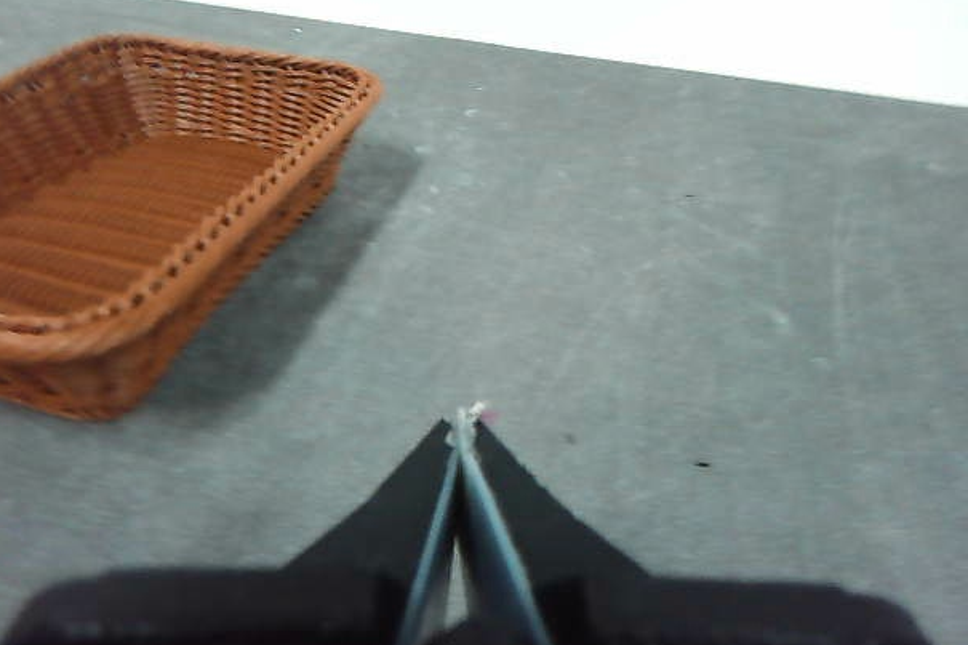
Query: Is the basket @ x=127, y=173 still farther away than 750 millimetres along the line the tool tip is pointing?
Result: nope
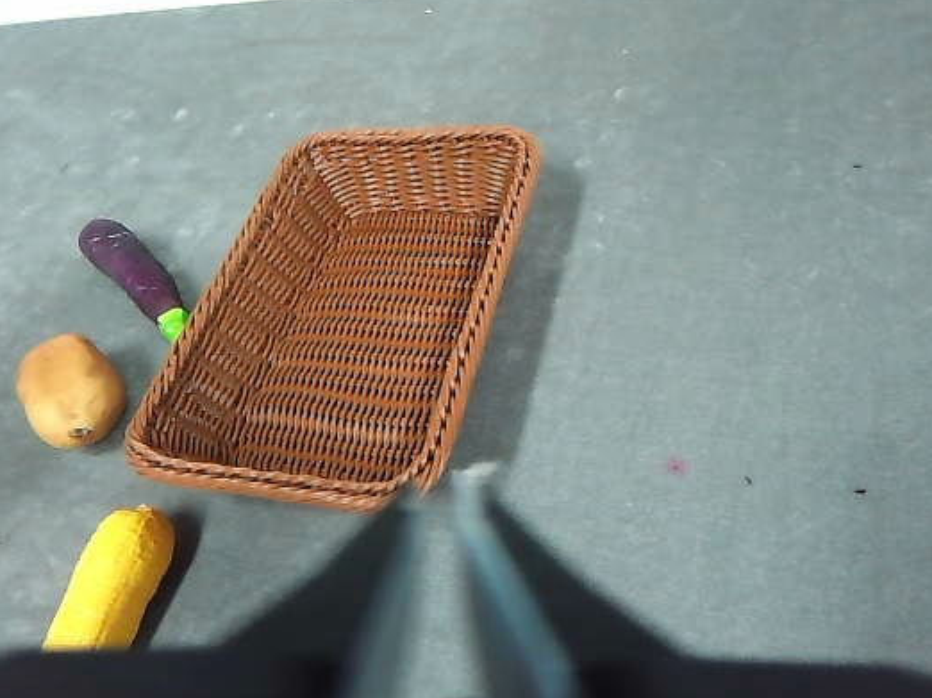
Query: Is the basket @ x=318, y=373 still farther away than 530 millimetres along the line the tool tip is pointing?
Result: nope
